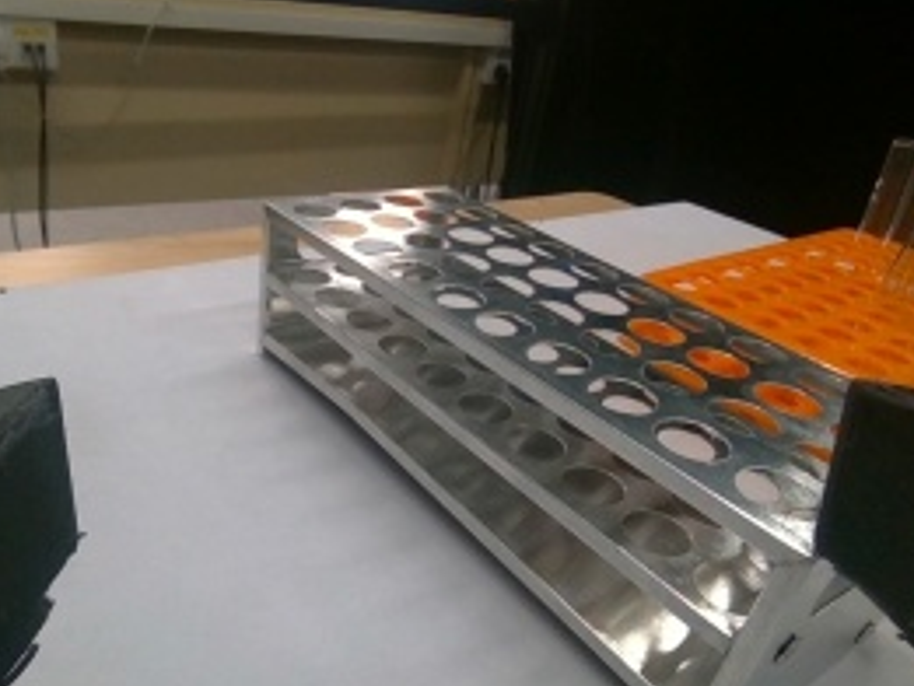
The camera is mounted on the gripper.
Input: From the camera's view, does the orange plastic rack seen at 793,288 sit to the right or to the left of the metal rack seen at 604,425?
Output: Right
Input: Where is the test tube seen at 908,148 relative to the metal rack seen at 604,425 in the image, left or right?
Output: Right
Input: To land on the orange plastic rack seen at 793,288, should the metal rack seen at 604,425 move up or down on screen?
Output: Up
